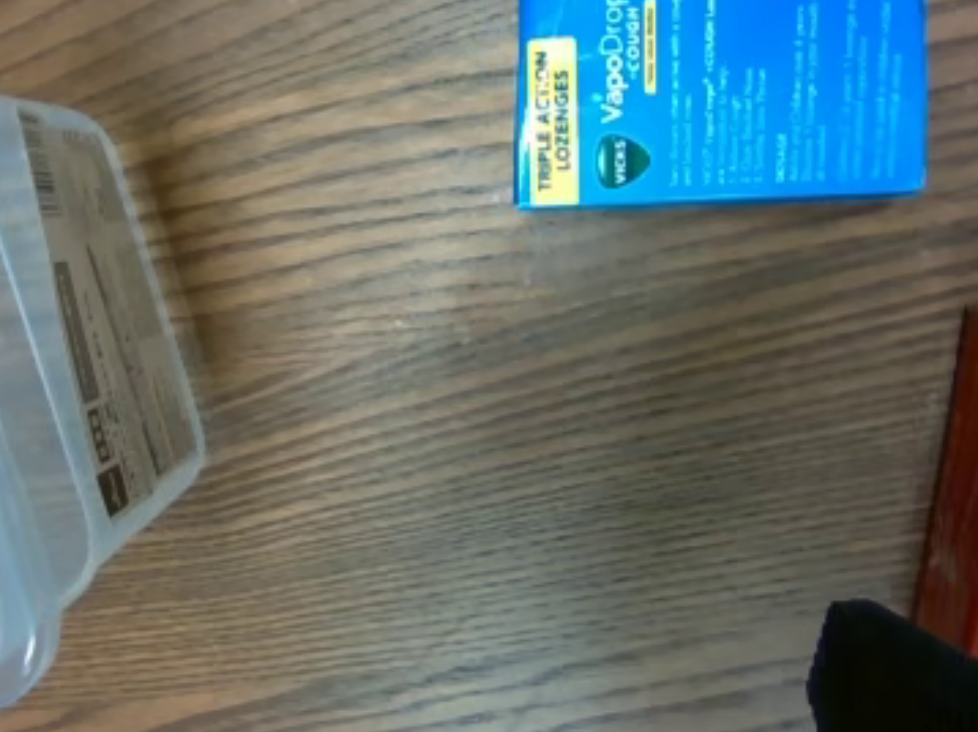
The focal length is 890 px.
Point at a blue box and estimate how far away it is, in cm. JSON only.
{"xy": [725, 55], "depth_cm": 17.7}
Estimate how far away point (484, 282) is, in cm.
22.7
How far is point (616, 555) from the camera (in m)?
0.231
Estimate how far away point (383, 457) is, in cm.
24.2
